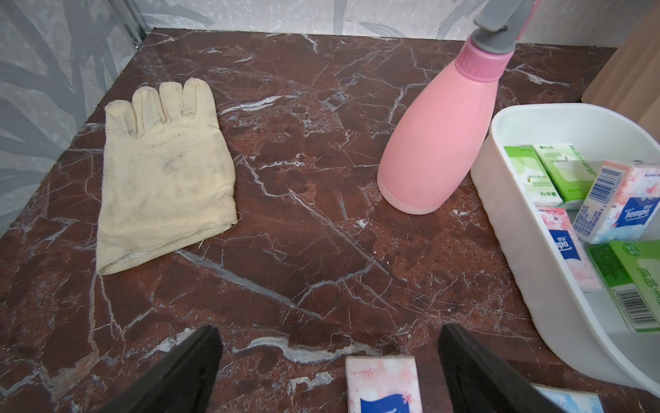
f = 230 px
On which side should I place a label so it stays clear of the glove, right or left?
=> Right.
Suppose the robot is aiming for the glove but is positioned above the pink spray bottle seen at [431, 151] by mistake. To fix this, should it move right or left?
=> Left.
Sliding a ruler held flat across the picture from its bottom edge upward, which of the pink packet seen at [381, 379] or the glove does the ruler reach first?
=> The pink packet.
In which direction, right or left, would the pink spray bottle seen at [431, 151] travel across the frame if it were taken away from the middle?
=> Right.
